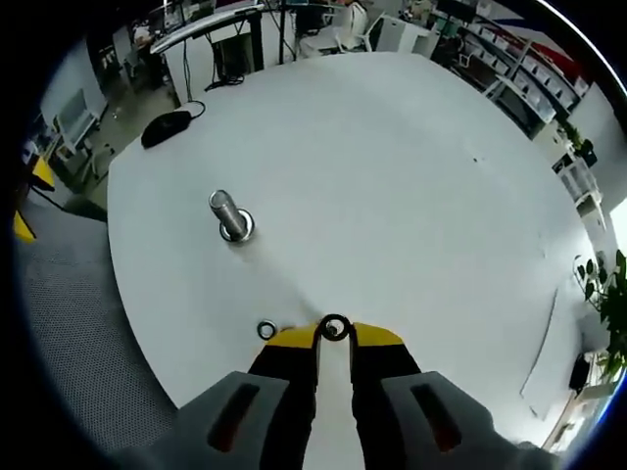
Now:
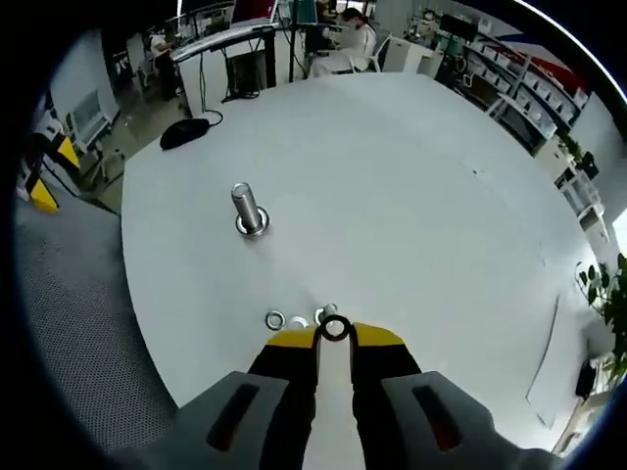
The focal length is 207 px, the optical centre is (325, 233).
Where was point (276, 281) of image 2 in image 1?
[266, 288]
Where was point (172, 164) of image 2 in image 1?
[155, 163]
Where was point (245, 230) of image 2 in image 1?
[230, 237]
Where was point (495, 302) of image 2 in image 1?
[492, 300]
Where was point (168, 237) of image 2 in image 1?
[154, 244]
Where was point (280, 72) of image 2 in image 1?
[269, 55]
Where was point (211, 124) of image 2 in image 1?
[192, 117]
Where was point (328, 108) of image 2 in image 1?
[318, 92]
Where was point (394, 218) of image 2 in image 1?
[389, 215]
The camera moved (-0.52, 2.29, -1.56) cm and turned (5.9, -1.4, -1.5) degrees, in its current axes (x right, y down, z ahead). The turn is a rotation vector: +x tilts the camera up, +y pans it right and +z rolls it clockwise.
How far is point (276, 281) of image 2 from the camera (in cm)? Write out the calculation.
In image 1: (266, 288)
Lens distortion: small
With the camera's turn undone = (266, 288) rotated by (-5.9, 1.4, 1.5) degrees = (268, 310)
Parallax in y = 310 - 281 = 29 px
Pixels from centre = 310 - 233 = 77 px
Depth = (focal length * move down - pixels from centre * move ahead) / parallax = (207 * 2.29 - 77 * (-1.56)) / 29 = (474.03 - (-120.12)) / 29 = 594.15 / 29 = 20.5 cm
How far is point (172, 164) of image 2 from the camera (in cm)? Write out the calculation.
In image 1: (155, 163)
Lens distortion: too large to triangulate
Depth ≈ 27.4 cm
